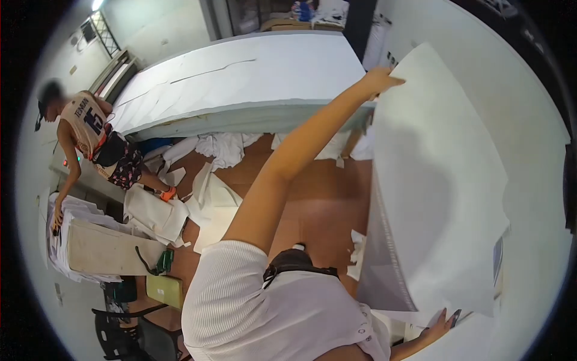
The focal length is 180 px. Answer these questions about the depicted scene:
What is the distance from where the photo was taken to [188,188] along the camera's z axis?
5.030 ft

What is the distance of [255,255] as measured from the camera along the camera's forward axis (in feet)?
0.625

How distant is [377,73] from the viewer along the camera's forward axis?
11.08 inches

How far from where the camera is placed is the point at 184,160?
165.0 centimetres

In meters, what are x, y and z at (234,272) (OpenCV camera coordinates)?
(-0.062, 0.085, 0.161)

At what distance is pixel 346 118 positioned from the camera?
30.0cm

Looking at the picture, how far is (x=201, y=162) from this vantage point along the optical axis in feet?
5.256

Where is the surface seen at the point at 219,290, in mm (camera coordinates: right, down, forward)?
(-71, 96, 140)

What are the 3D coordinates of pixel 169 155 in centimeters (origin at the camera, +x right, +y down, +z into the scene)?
(-137.2, -33.4, 161.6)

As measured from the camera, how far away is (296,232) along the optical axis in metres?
1.430

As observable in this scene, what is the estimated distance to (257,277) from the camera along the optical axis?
0.182 m

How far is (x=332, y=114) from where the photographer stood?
293mm
